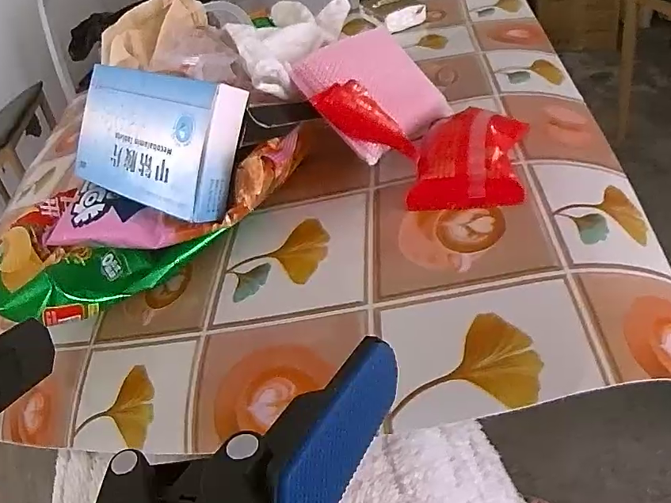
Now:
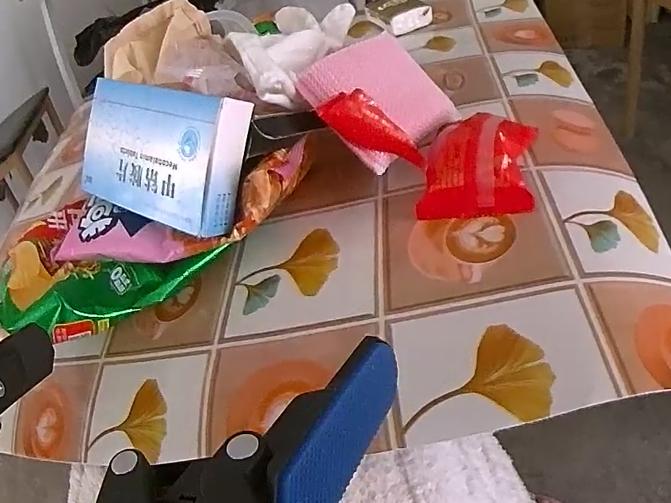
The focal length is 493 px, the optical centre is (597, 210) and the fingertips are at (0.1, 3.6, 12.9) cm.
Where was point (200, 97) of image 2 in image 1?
[195, 83]
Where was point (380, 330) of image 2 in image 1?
[370, 318]
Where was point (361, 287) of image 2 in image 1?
[351, 276]
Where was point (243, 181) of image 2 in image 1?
[237, 167]
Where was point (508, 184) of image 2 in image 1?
[499, 176]
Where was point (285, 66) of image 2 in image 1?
[280, 56]
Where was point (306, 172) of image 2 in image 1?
[298, 163]
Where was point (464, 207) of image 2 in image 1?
[455, 198]
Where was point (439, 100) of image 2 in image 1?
[432, 95]
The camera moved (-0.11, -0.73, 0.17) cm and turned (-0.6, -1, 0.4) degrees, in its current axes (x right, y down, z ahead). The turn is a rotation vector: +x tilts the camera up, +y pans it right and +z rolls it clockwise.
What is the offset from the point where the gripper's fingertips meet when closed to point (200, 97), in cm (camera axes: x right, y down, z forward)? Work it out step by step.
In image 1: (195, 83)
Lens distortion: too large to triangulate
Estimated depth ≈ 17.1 cm
Right of the camera ≈ -18.8 cm
Down from the camera ≈ -5.3 cm
From the fingertips = (right, down, depth) − fingertips = (-18.8, -5.3, 17.1) − (0.1, 3.6, 12.9) = (-18.9, -8.9, 4.2) cm
If I closed now, would that point be between the fingertips? no
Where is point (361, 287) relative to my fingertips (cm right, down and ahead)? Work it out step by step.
In image 1: (351, 276)
Lens distortion: too large to triangulate
Estimated depth ≈ 22.1 cm
Right of the camera ≈ -11.6 cm
Down from the camera ≈ 3.8 cm
From the fingertips = (right, down, depth) − fingertips = (-11.6, 3.8, 22.1) − (0.1, 3.6, 12.9) = (-11.7, 0.2, 9.2) cm
If I closed now, would that point be between the fingertips? no
